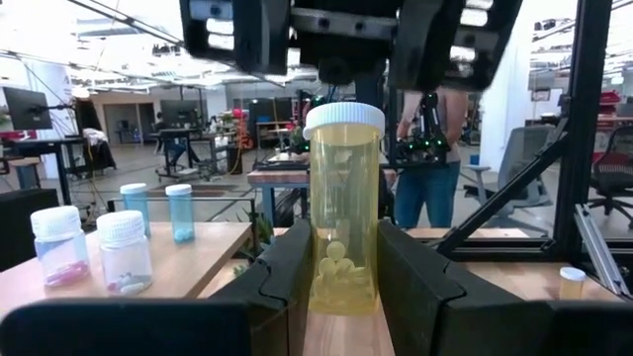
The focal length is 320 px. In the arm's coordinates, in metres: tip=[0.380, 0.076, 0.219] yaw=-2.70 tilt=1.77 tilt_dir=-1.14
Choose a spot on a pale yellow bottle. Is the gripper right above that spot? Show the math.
Pale yellow bottle: pixel (343, 130)
Spot straight below the gripper: (348, 236)
Error right in the image ≈ 0.000 m
Error up in the image ≈ -0.002 m
Image right, in the arm's axes = (cos(yaw), sin(yaw)) = (cos(-2.70), sin(-2.70)) = (-0.904, -0.427)
Image up, in the arm's axes = (-sin(yaw), cos(yaw)) = (0.427, -0.904)
Move = error right · image right + error up · image up = 0.000 · (-0.904, -0.427) + (-0.002) · (0.427, -0.904) = (-0.001, 0.002) m
New position = tip + move = (0.380, 0.076) + (-0.001, 0.002) = (0.379, 0.078) m
Length of the move = √((-0.001)² + 0.002²) = 0.002 m
Lined up (within 0.02 m)? 0.002 < 0.02, so yes
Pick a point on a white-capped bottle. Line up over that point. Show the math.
White-capped bottle: pixel (126, 258)
Spot straight below the gripper: (348, 236)
Error right in the image ≈ -0.170 m
Error up in the image ≈ 0.140 m, after correcting for the viewing angle (in raw pixels, the point is below the landing spot)
Image right, in the arm's axes = (cos(yaw), sin(yaw)) = (cos(-2.70), sin(-2.70)) = (-0.904, -0.427)
Image up, in the arm's axes = (-sin(yaw), cos(yaw)) = (0.427, -0.904)
Move = error right · image right + error up · image up = -0.170 · (-0.904, -0.427) + 0.140 · (0.427, -0.904) = (0.213, -0.054) m
New position = tip + move = (0.380, 0.076) + (0.213, -0.054) = (0.593, 0.022) m
Length of the move = √(0.213² + (-0.054)²) = 0.220 m
Lined up to begin with (within 0.02 m)? 0.220 ≥ 0.02, so no
